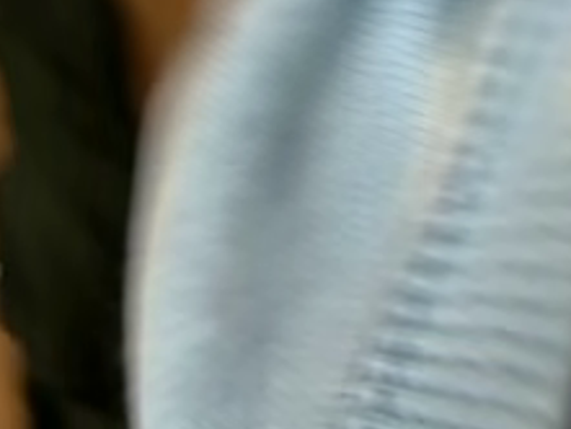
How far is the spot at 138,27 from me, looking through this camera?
37.0 cm
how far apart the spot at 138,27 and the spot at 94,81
4.0 cm
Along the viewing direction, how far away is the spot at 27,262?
49.3 cm
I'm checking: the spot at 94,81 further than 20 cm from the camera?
yep
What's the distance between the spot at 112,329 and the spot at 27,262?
11.2 cm
